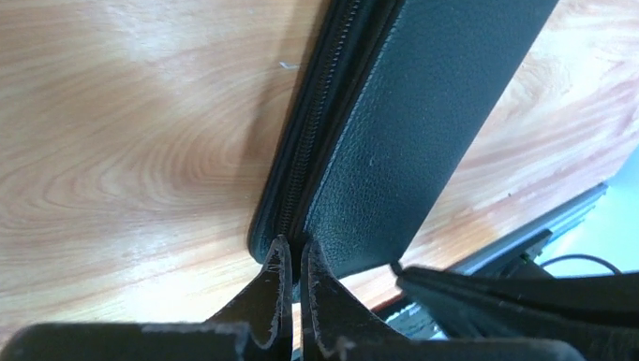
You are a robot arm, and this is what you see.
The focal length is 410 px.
Which one is closer to the lens, the spot at <310, 184> or the spot at <103, 68>, in this image?
Answer:
the spot at <103, 68>
Can you tell if the spot at <122, 235> is closer to the camera than the spot at <589, 167>? Return a boolean.
Answer:
true
distance camera the spot at <185, 70>
Answer:
11.2 centimeters
What depth does the camera see the spot at <62, 245> at?
Answer:
11.7 centimeters
Tell me how far it is between the spot at <122, 235> and the spot at <310, 184>.
Answer:
6.6 centimeters
